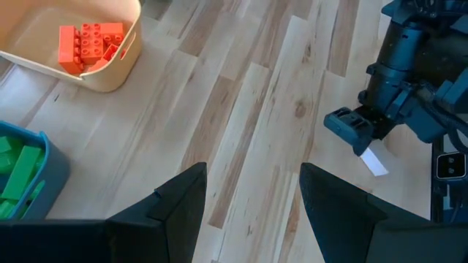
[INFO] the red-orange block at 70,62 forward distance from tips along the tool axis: 0.258 m
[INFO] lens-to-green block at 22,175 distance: 0.284 m
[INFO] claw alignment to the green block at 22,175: left by 0.269 m; down by 0.090 m
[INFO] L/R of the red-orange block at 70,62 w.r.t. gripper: left
